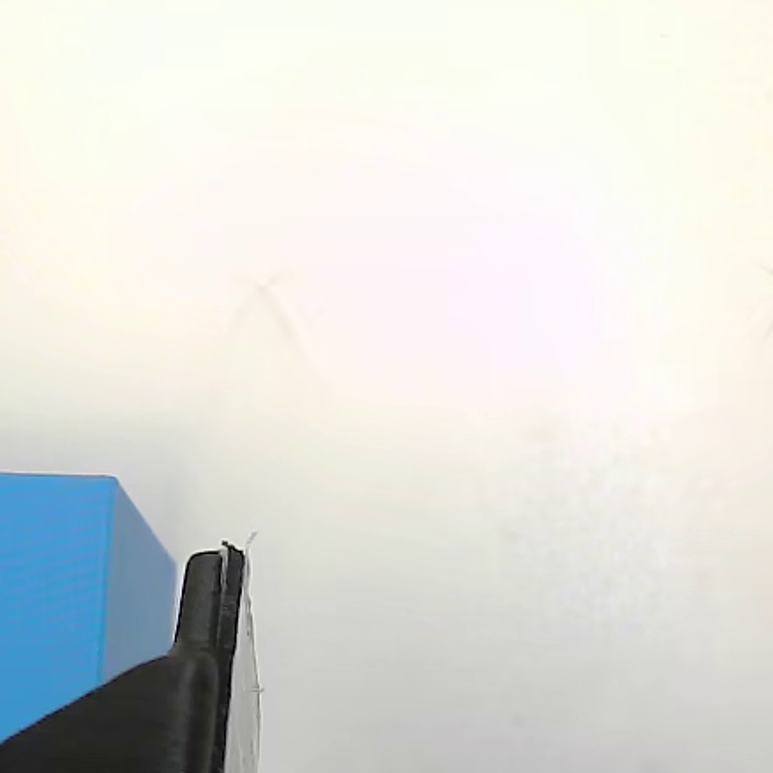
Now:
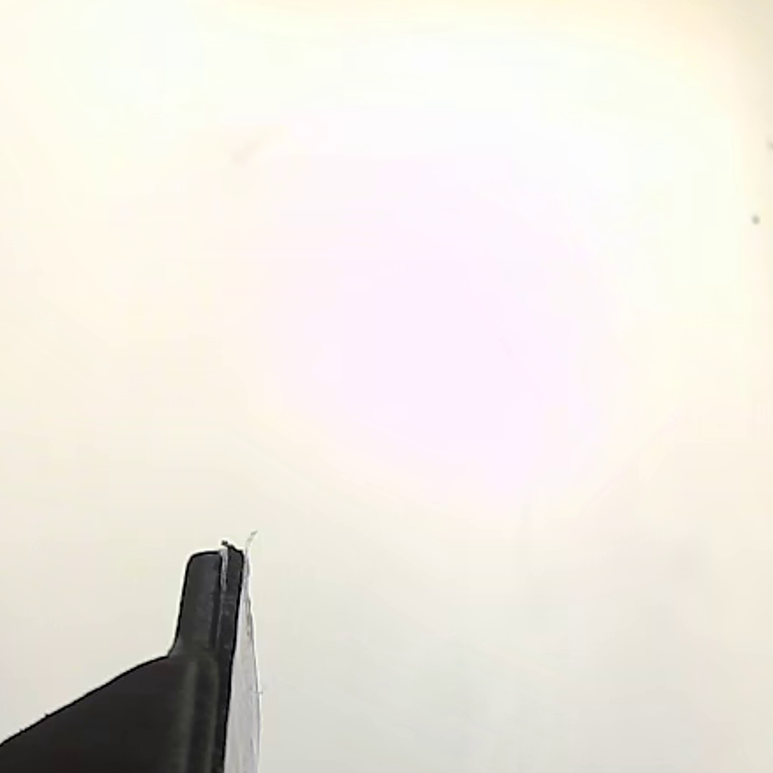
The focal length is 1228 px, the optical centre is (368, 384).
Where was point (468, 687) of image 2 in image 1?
[543, 412]
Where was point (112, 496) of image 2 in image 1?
[132, 234]
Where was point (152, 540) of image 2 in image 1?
[177, 274]
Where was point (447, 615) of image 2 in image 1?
[513, 332]
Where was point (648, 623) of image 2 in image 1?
[743, 337]
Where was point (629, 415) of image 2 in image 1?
[698, 122]
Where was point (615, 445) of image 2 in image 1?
[686, 151]
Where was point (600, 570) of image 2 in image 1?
[684, 280]
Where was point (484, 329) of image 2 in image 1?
[532, 43]
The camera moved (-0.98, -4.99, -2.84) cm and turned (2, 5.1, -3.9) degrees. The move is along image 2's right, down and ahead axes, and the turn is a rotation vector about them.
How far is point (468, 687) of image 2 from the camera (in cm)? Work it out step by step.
In image 1: (543, 412)
Lens distortion: too large to triangulate
Depth ≈ 25.2 cm
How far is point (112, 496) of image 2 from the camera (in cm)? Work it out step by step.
In image 1: (132, 234)
Lens distortion: small
Without the rotation = (132, 234) rotated by (-2, -5.1, 3.9) degrees = (27, 255)
Disparity in y = 255 - 496 = -241 px
Pixels from centre = 255 - 384 = -129 px
Depth = (focal length × move down - pixels from centre × move ahead) / disparity = (1228 × (-4.99) - (-129) × (-2.84)) / (-241) = (-6127.72 - 366.36) / (-241) = -6494.08 / (-241) = 26.9 cm
